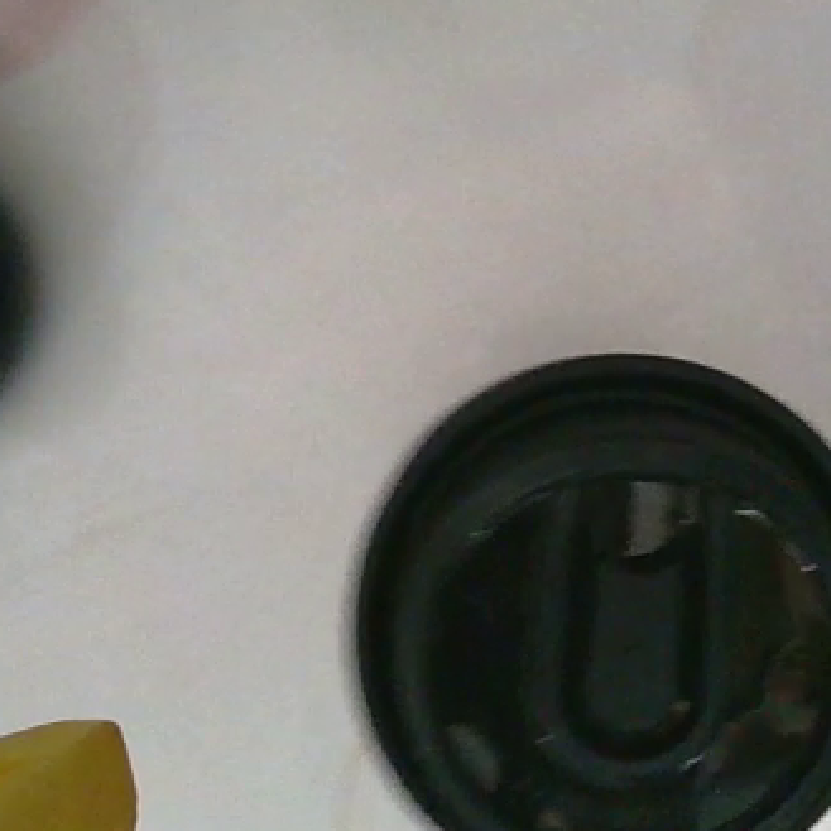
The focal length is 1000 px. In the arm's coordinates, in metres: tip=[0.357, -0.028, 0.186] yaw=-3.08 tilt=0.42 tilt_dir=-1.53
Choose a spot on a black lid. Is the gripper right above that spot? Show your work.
Black lid: at (625, 622)
Spot straight below the gripper: (531, 633)
Error right in the image ≈ 0.014 m
Error up in the image ≈ 0.002 m
Image right, in the arm's axes = (cos(yaw), sin(yaw)) = (cos(-3.08), sin(-3.08)) = (-0.998, -0.062)
Image up, in the arm's axes = (-sin(yaw), cos(yaw)) = (0.062, -0.998)
Move = error right × image right + error up × image up = 0.014 × (-0.998, -0.062) + 0.002 × (0.062, -0.998) = (-0.014, -0.003) m
Target = tip + move = (0.357, -0.028) + (-0.014, -0.003) = (0.343, -0.031) m
Distance to move = √((-0.014)² + (-0.003)²) = 0.014 m
Lined up (within 0.02 m)? 0.014 < 0.02, so yes
